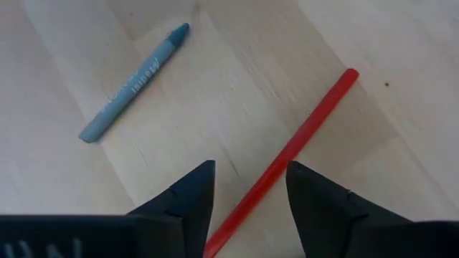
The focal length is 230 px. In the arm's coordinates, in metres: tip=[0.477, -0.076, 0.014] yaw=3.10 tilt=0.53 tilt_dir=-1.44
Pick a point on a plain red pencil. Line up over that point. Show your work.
Plain red pencil: pixel (287, 155)
Where the gripper would land: (253, 171)
Offset right in the image ≈ 0.019 m
Offset up in the image ≈ 0.009 m
Image right, in the arm's axes = (cos(yaw), sin(yaw)) = (cos(3.10), sin(3.10)) = (-0.999, 0.042)
Image up, in the arm's axes = (-sin(yaw), cos(yaw)) = (-0.042, -0.999)
Move = offset right × image right + offset up × image up = 0.019 × (-0.999, 0.042) + 0.009 × (-0.042, -0.999) = (-0.019, -0.008) m
Goal = tip + move = (0.477, -0.076) + (-0.019, -0.008) = (0.458, -0.084) m
Distance to move = √((-0.019)² + (-0.008)²) = 0.021 m
Lined up already (within 0.02 m)? 0.021 ≥ 0.02, so no
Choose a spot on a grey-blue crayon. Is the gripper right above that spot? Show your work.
Grey-blue crayon: pixel (133, 84)
Where the gripper would land: (253, 171)
Offset right in the image ≈ -0.069 m
Offset up in the image ≈ 0.050 m
Image right, in the arm's axes = (cos(yaw), sin(yaw)) = (cos(3.10), sin(3.10)) = (-0.999, 0.042)
Image up, in the arm's axes = (-sin(yaw), cos(yaw)) = (-0.042, -0.999)
Move = offset right × image right + offset up × image up = -0.069 × (-0.999, 0.042) + 0.050 × (-0.042, -0.999) = (0.067, -0.053) m
Goal = tip + move = (0.477, -0.076) + (0.067, -0.053) = (0.544, -0.129) m
Distance to move = √(0.067² + (-0.053)²) = 0.085 m
Lined up (within 0.02 m)? 0.085 ≥ 0.02, so no
